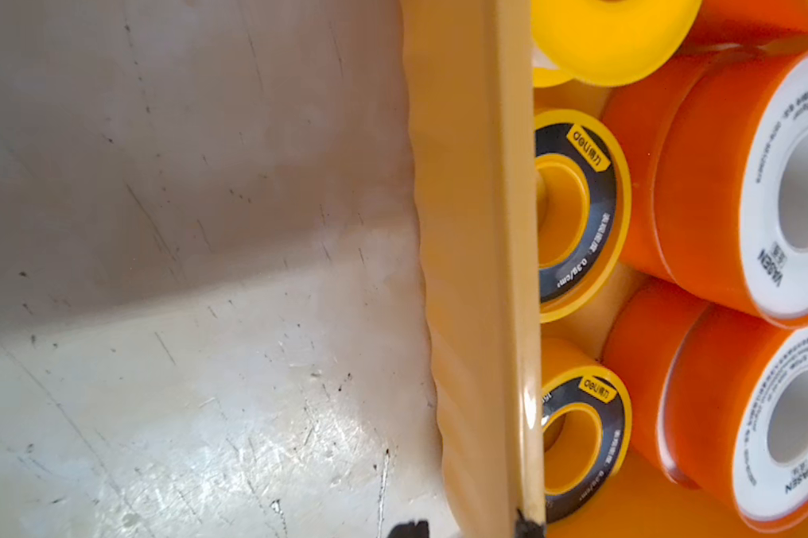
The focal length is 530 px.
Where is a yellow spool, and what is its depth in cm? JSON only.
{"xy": [577, 156], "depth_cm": 14.0}
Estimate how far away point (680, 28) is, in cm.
11.4
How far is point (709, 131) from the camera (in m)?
0.136
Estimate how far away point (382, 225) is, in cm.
13.9
